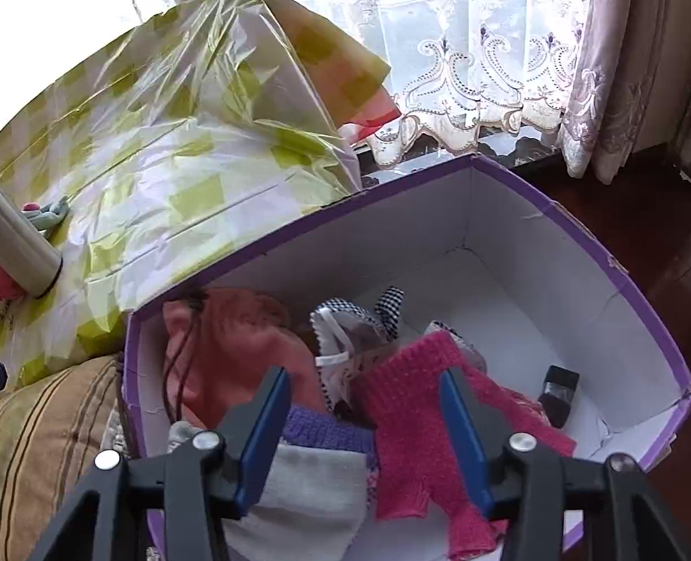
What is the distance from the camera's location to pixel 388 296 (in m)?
0.28

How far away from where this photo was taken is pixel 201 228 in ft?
0.97

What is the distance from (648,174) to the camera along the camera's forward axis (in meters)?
1.08

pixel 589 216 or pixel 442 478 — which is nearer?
pixel 442 478

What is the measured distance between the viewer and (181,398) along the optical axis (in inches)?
9.14

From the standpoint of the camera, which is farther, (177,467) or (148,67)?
(148,67)

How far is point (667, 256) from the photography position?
84.9 centimetres

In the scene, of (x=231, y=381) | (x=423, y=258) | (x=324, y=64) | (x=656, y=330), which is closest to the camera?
(x=656, y=330)

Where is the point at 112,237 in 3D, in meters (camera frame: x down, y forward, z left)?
(-0.048, 0.328, 0.257)

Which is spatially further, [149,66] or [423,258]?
[149,66]

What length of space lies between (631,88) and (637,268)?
1.860 ft

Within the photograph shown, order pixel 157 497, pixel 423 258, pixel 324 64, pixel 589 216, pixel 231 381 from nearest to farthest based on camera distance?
1. pixel 157 497
2. pixel 231 381
3. pixel 423 258
4. pixel 324 64
5. pixel 589 216

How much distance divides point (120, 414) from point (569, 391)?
343 millimetres

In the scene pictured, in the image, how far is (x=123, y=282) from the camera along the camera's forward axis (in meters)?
0.28

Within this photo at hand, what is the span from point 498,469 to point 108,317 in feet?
1.02

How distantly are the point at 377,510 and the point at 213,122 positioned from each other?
0.45 m

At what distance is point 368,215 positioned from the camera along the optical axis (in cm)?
27.7

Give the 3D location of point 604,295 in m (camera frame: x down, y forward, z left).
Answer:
(0.010, 0.204, -0.184)

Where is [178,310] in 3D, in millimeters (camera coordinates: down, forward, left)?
(23, 249, 127)

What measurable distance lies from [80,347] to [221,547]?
300 mm

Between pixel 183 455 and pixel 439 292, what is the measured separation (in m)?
0.30

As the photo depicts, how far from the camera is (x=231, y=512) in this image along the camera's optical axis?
0.206ft

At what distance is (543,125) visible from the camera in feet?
3.34
